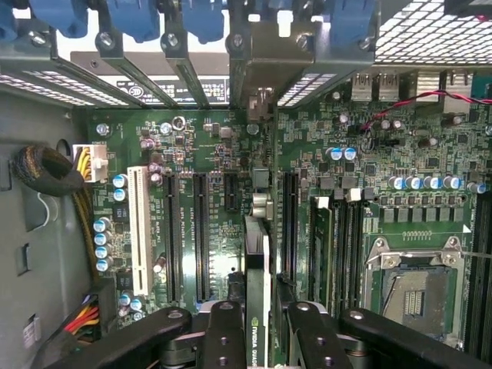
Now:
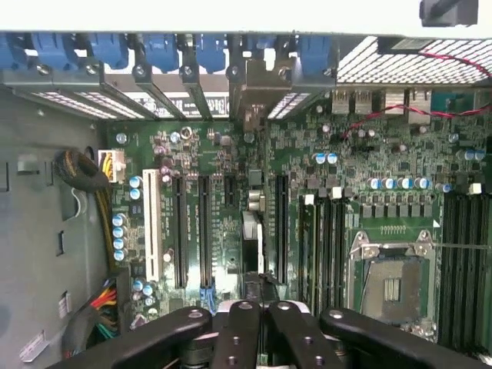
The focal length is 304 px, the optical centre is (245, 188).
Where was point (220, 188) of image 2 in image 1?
[219, 188]
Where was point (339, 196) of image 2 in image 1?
[358, 198]
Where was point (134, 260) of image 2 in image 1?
[120, 270]
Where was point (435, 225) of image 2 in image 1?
[465, 230]
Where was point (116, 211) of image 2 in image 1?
[98, 215]
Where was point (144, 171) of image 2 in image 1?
[128, 168]
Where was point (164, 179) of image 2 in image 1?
[153, 178]
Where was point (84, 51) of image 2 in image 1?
[27, 11]
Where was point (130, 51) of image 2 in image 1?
[91, 12]
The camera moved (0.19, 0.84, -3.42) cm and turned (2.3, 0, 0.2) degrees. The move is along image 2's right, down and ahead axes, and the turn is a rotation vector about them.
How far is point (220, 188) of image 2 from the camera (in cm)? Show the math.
Same point in image 1: (219, 188)
Lens distortion: small
Corrected for the turn = (219, 188) rotated by (-2.3, 0, -0.2) degrees = (219, 200)
Shift in y = 200 - 188 = 12 px
Pixels from centre = 200 - 188 = 12 px
Depth = (focal length × move down - pixels from centre × move ahead) / shift = (304 × 0.84 - 12 × (-3.42)) / 12 = (255.36 - (-41.04)) / 12 = 296.4 / 12 = 24.7 cm
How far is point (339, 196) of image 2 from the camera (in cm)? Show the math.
Same point in image 1: (358, 198)
Lens distortion: small
Corrected for the turn = (358, 198) rotated by (-2.3, 0, -0.2) degrees = (358, 210)
Shift in x = 358 - 339 = 19 px
Pixels from centre = 358 - 245 = 113 px
Depth = (focal length × move right - pixels from centre × move ahead) / shift = (304 × 0.19 - 113 × (-3.42)) / 19 = (57.76 - (-386.46)) / 19 = 444.22 / 19 = 23.4 cm
